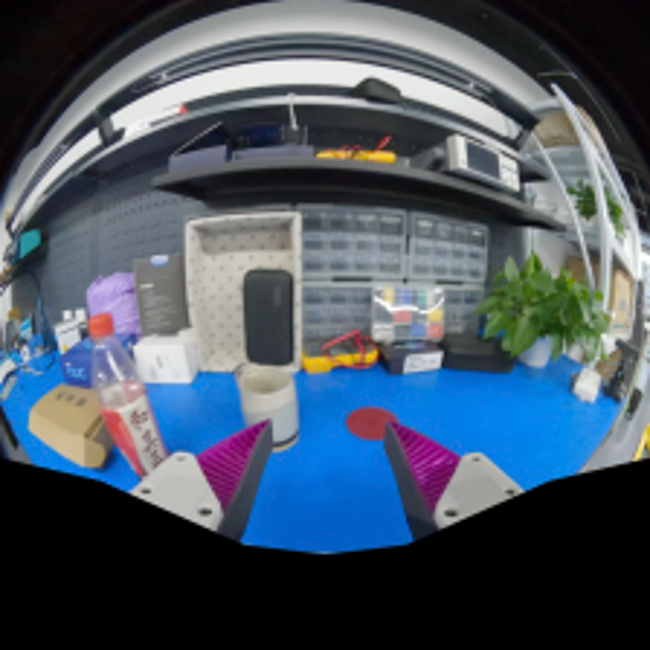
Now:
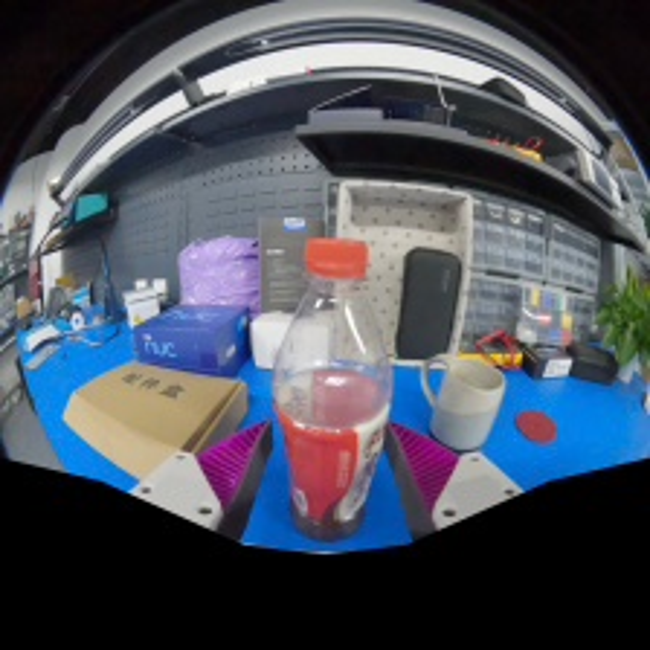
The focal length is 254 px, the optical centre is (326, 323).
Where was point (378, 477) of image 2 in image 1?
hidden
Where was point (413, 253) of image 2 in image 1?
[248, 275]
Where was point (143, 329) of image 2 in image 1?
[65, 358]
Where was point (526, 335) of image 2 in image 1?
[382, 334]
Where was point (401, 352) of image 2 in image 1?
[252, 361]
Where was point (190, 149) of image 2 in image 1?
[99, 185]
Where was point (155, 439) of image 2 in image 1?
[72, 432]
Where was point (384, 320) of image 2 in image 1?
[240, 333]
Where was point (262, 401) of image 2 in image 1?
hidden
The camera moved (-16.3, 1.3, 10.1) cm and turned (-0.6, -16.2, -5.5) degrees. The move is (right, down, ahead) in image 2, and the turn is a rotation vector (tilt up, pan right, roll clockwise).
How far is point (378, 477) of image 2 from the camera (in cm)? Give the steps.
Same point in image 1: hidden, so can't triangulate
Depth by eye ≈ 23.3 cm
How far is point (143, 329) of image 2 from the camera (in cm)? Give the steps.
Same point in image 1: (65, 358)
Lens distortion: too large to triangulate
Depth by eye ≈ 37.0 cm
